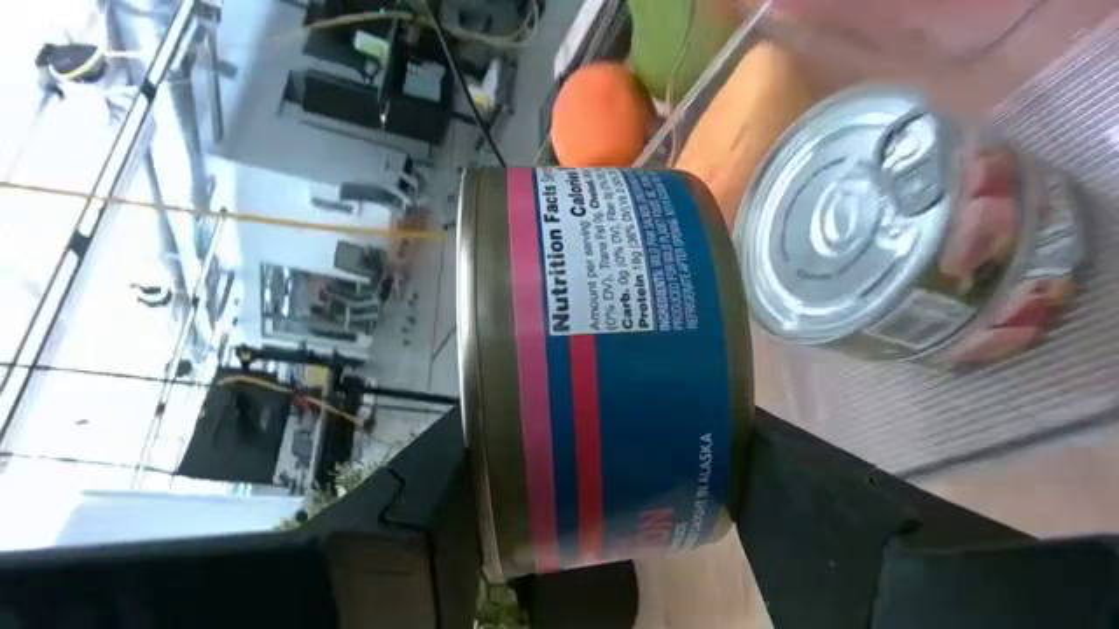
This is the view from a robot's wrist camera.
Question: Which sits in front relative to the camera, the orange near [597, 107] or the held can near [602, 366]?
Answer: the held can

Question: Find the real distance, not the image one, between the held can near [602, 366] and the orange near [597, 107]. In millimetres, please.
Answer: 302 millimetres

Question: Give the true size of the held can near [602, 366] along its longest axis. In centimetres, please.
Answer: 6.6 centimetres

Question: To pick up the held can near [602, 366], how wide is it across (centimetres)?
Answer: 4.3 centimetres

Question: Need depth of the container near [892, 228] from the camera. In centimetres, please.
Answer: 16.9 centimetres

